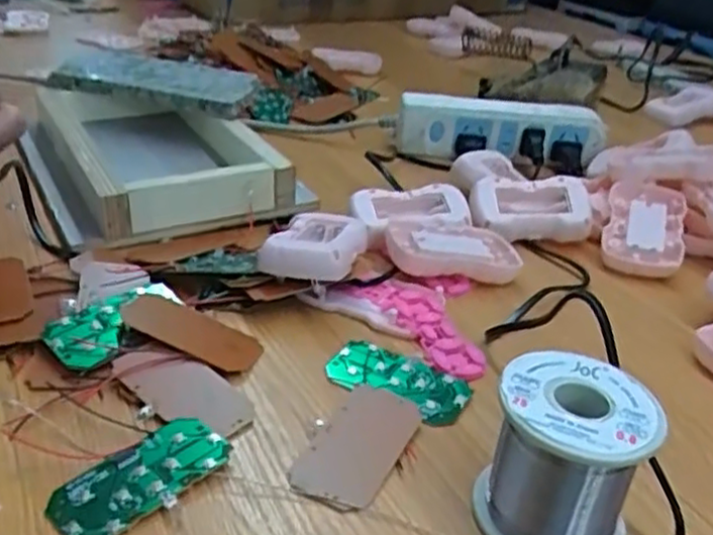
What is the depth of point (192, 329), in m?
0.391
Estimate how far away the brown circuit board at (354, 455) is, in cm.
33.5
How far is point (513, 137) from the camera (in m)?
0.658
